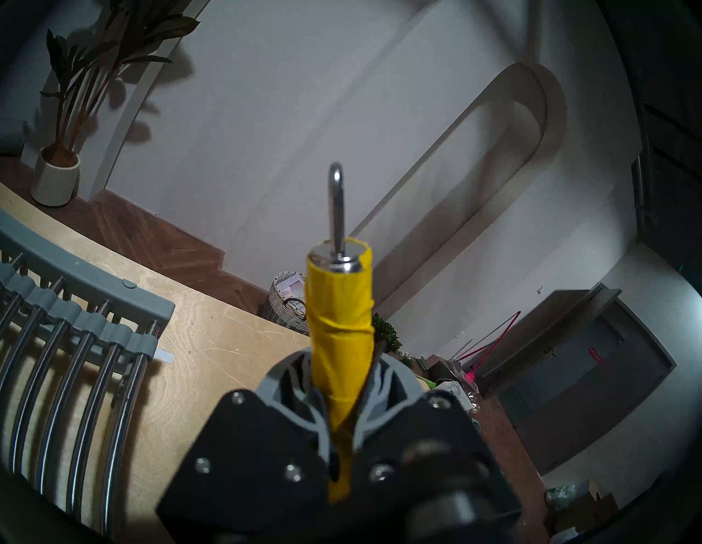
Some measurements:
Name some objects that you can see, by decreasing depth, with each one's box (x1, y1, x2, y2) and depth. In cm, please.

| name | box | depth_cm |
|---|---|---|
| cardboard box | [423, 354, 456, 382] | 248.9 |
| green leafy plant | [372, 313, 403, 353] | 190.7 |
| woven basket | [259, 271, 309, 336] | 124.6 |

